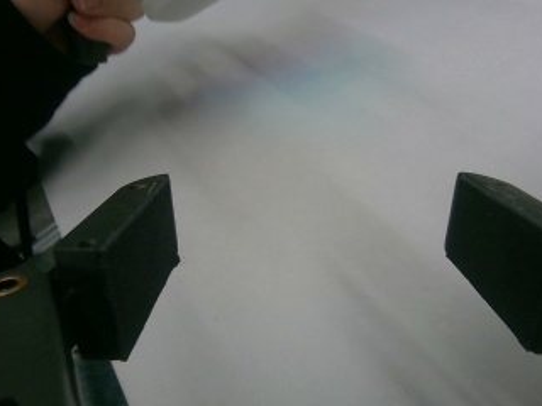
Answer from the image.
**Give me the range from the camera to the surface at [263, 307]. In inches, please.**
About 7 in.

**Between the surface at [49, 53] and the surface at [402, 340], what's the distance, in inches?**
12 in

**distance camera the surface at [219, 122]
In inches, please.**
I'd say 11 in.

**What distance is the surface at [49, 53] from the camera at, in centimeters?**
I'd estimate 27 cm.

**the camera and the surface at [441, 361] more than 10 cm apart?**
yep

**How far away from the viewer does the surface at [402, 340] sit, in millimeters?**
About 154 mm from the camera.

